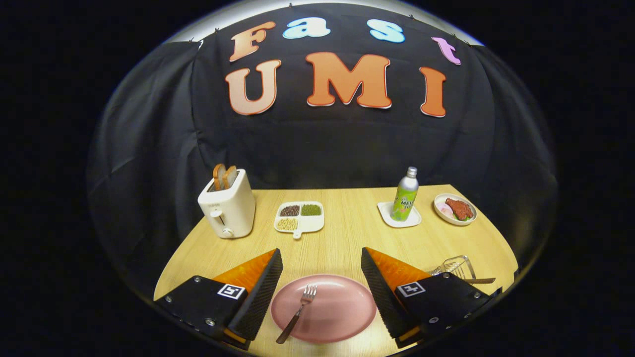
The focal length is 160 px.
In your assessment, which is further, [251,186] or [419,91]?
[251,186]

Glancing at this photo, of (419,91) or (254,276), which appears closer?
(254,276)

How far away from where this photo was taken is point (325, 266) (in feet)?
1.191

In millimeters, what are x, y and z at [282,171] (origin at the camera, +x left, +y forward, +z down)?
(207, 840, -84)

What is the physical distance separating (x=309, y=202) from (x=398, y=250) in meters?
0.377

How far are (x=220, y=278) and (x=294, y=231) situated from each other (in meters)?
0.399

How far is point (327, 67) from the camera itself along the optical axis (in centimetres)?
51.6

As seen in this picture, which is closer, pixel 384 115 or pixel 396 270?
pixel 396 270

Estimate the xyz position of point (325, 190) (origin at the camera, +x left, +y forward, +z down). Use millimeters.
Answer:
(-16, 748, 27)

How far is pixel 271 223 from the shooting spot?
0.528 metres

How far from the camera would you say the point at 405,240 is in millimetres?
410

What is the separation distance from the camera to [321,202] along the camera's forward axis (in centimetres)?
64.9

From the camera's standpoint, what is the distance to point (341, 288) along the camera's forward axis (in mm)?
283

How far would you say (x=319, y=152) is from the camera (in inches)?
29.80

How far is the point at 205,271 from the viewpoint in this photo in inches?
11.74

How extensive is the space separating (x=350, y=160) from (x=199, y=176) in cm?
88.7

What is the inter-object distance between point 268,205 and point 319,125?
456 millimetres

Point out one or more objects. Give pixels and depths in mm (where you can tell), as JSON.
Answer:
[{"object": "pink plate", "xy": [347, 312]}, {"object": "wire cutlery holder", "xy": [455, 267]}, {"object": "fork", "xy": [298, 312]}, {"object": "handle", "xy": [480, 280]}, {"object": "toaster", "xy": [228, 206], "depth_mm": 383}]
